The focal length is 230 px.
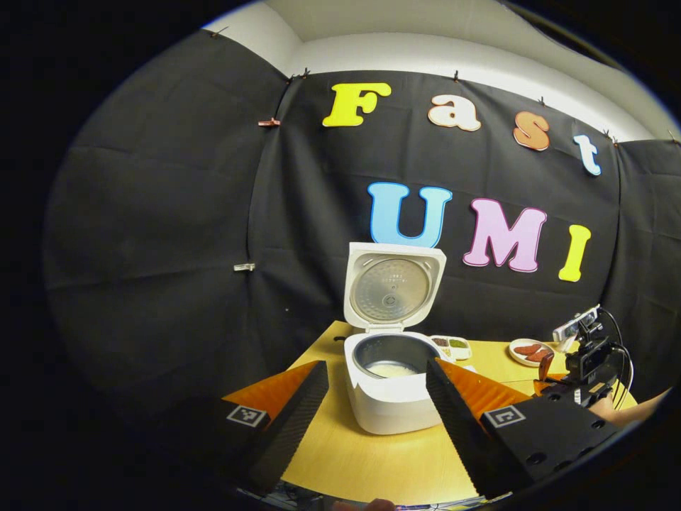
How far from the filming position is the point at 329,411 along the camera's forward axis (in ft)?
1.347

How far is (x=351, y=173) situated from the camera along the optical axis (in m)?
0.884

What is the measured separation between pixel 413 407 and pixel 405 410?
16 millimetres

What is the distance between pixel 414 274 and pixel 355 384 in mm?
321

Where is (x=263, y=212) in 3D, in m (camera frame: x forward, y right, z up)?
(0.954, -0.346, 0.214)

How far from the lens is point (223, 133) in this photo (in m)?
0.689

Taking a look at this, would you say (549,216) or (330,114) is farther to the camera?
(330,114)

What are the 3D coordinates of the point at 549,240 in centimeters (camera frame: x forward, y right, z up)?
(66.3, 88.5, 8.2)

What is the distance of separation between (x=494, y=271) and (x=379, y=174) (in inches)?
25.50

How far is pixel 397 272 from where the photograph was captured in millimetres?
527

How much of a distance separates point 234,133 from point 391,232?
0.819m

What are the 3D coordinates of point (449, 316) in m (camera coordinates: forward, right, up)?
(0.824, 0.442, -0.290)

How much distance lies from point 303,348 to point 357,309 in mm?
663

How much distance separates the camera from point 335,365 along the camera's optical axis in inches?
24.32

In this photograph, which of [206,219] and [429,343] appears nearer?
[429,343]

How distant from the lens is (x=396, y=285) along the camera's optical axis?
548mm

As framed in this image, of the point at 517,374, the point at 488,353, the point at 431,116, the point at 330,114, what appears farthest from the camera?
the point at 330,114

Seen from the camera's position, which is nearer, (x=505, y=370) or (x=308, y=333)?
(x=505, y=370)

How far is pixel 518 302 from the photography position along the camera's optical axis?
2.383 ft

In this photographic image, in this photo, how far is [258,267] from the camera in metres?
0.981

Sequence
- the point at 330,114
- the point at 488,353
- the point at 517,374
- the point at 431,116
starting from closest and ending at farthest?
the point at 517,374 < the point at 488,353 < the point at 431,116 < the point at 330,114

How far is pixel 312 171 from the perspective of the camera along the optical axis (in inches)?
35.97

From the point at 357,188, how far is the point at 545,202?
83.5 cm
